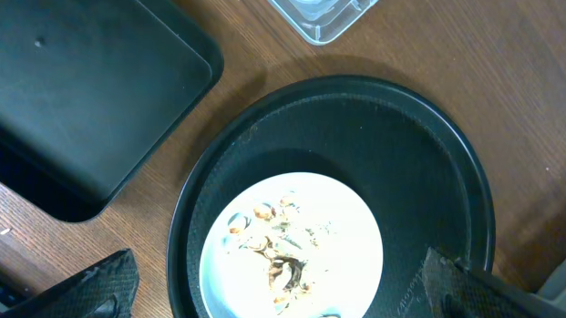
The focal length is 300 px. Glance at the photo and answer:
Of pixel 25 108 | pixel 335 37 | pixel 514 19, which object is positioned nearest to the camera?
pixel 25 108

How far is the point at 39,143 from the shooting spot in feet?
0.828

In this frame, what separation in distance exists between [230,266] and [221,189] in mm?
77

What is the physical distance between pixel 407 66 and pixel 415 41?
0.030 meters

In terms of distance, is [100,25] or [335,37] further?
[335,37]

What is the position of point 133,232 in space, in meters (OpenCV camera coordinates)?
(-0.139, 0.069, 0.275)

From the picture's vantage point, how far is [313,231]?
30.5 cm

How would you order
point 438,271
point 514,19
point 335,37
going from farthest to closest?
1. point 514,19
2. point 335,37
3. point 438,271

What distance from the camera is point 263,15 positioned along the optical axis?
293mm

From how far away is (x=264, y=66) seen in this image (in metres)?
0.295

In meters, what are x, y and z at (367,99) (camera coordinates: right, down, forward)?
(0.091, -0.064, 0.318)

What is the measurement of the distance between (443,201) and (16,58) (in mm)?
447

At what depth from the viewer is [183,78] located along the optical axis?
275mm

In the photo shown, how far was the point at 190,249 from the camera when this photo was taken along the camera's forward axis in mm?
285

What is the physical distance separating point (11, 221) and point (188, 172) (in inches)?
5.96

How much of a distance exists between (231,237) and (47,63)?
8.77 inches

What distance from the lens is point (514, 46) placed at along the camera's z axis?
14.49 inches

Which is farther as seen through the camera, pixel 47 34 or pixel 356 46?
pixel 356 46

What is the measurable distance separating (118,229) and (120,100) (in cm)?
11.8

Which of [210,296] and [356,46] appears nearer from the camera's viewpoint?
[210,296]

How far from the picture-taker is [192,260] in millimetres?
286

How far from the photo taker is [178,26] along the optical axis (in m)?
0.266

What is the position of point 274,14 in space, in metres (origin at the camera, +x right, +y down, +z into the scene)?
(-0.008, -0.145, 0.295)
